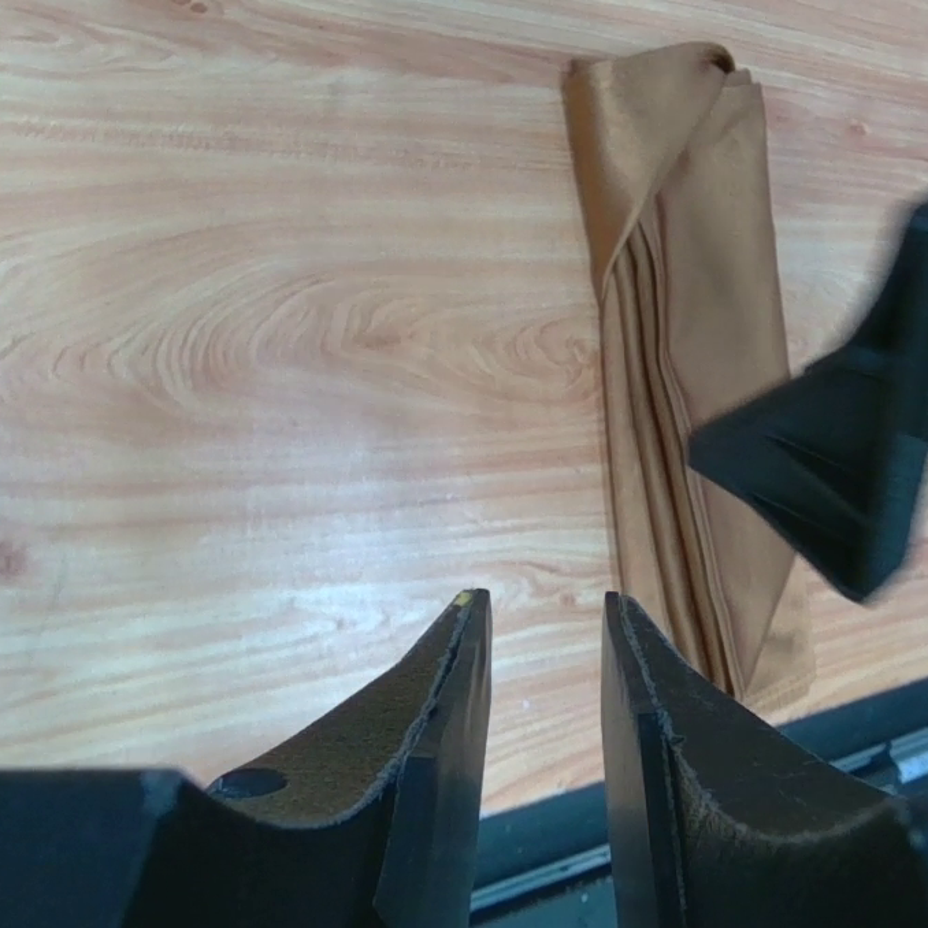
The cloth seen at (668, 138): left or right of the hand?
Right, as far as I can tell.
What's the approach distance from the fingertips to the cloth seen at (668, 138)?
0.228 m more.
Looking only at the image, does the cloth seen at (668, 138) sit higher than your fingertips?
Yes.
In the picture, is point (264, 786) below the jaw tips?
Yes.
